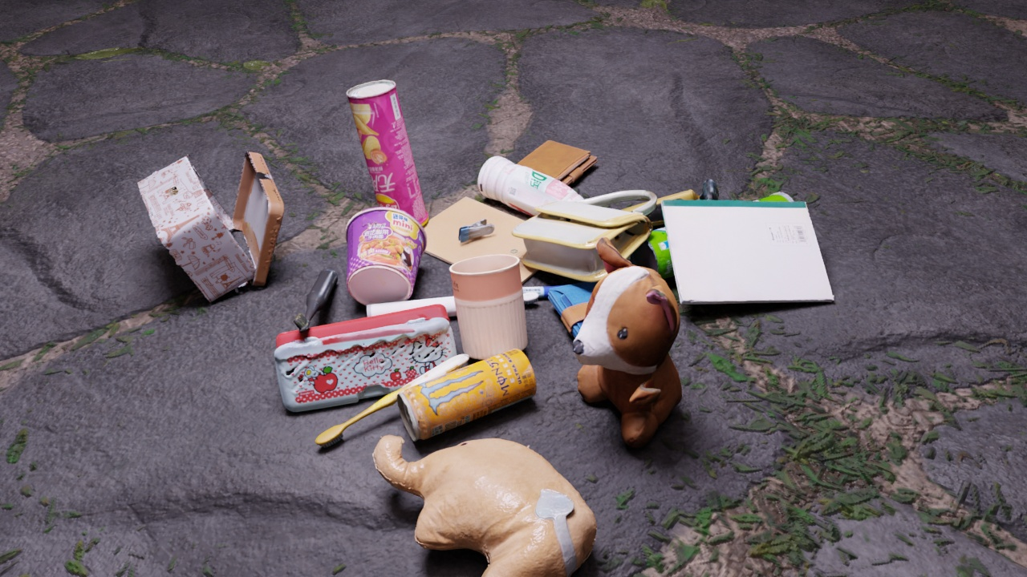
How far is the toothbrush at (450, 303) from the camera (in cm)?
94.7
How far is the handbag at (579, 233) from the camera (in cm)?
99.1
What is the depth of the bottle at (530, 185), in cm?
111.9
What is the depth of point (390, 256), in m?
0.917
